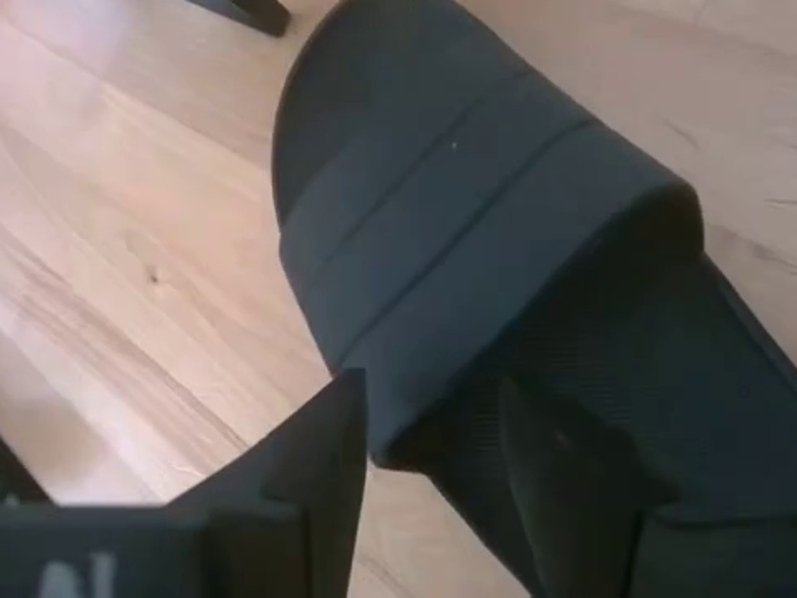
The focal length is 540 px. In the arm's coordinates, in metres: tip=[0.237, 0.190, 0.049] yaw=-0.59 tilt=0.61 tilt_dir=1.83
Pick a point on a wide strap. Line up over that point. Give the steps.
Wide strap: pixel (475, 249)
Where the gripper would land: (441, 388)
Error right in the image ~ 0.006 m
Error up in the image ~ 0.028 m
Image right, in the arm's axes = (cos(yaw), sin(yaw)) = (cos(-0.59), sin(-0.59)) = (0.831, -0.556)
Image up, in the arm's axes = (-sin(yaw), cos(yaw)) = (0.556, 0.831)
Move = error right * image right + error up * image up = 0.006 * (0.831, -0.556) + 0.028 * (0.556, 0.831) = (0.021, 0.020) m
New position = tip + move = (0.237, 0.190) + (0.021, 0.020) = (0.258, 0.210) m
Length of the move = sqrt(0.021**2 + 0.020**2) = 0.029 m
Lined up before the move (within 0.02 m)? 0.029 >= 0.02, so no
